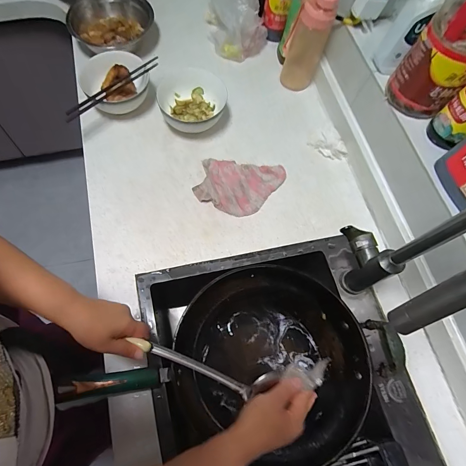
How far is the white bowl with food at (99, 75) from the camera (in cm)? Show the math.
Edges: (78, 80), (149, 80)
Real size ~ 16.0 cm
Apparent size = 149 - 78 = 71 px
Focal length ~ 300 px
Depth = focal length * real size / apparent size = 300 * 16.0 / 71 = 67.6 cm
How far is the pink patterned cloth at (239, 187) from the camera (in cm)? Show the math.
Edges: (192, 189), (286, 172)
Real size ~ 19.9 cm
Apparent size = sqrt((286 - 192)**2 + (189 - 172)**2) = 96 px
Depth = focal length * real size / apparent size = 300 * 19.9 / 96 = 62.2 cm
